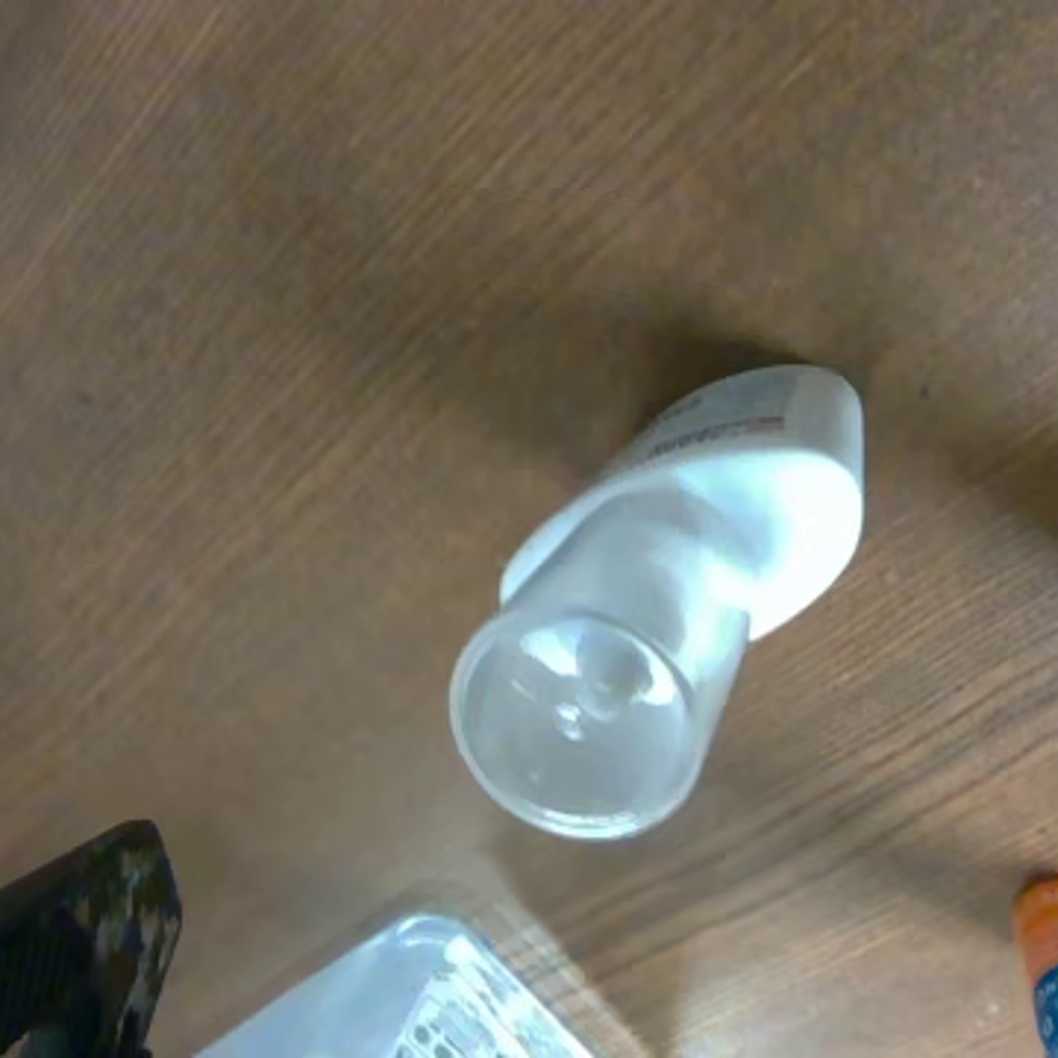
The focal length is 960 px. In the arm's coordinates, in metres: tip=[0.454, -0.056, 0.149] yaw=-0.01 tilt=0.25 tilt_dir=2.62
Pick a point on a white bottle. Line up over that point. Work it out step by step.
White bottle: at (700, 545)
Spot straight below the gripper: (650, 796)
Offset right in the picture: about 0.001 m
Offset up in the picture: about 0.021 m
Picture right, in the arm's axes = (cos(yaw), sin(yaw)) = (cos(-0.01), sin(-0.01)) = (1.000, -0.010)
Picture up, in the arm's axes = (-sin(yaw), cos(yaw)) = (0.010, 1.000)
Move = offset right * picture right + offset up * picture up = 0.001 * (1.000, -0.010) + 0.021 * (0.010, 1.000) = (0.001, 0.021) m
New position = tip + move = (0.454, -0.056) + (0.001, 0.021) = (0.455, -0.035) m
Length of the move = sqrt(0.001^2 + 0.021^2) = 0.021 m
Already lined up (within 0.02 m)? 0.021 >= 0.02, so no
